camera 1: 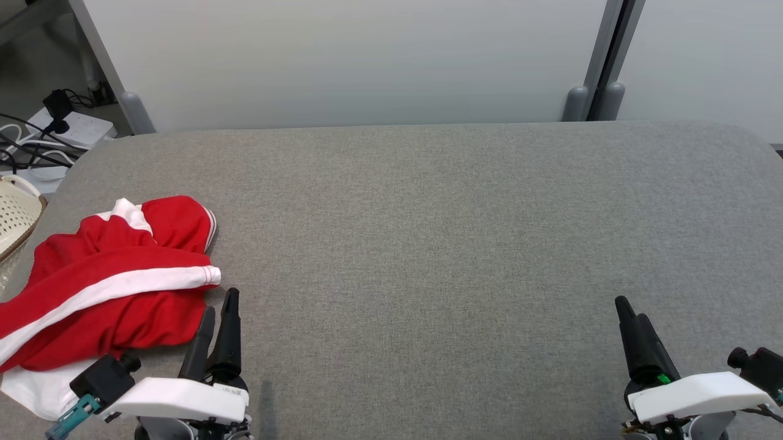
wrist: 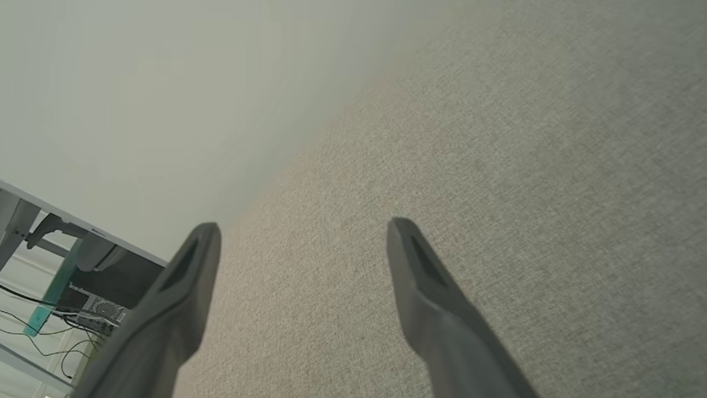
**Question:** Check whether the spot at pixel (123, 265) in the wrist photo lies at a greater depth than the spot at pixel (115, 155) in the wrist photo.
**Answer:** yes

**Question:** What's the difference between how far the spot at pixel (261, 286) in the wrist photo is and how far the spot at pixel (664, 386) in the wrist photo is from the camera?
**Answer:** The distance from the camera to the spot at pixel (261, 286) in the wrist photo exceeds that to the spot at pixel (664, 386) in the wrist photo by 22.0 cm.

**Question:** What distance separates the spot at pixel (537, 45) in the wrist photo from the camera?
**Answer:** From the lens, the spot at pixel (537, 45) in the wrist photo is about 26.2 cm away.

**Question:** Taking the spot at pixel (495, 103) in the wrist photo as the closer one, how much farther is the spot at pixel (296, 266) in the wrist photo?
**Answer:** The spot at pixel (296, 266) in the wrist photo is more remote from the camera than the spot at pixel (495, 103) in the wrist photo by 7.3 cm.

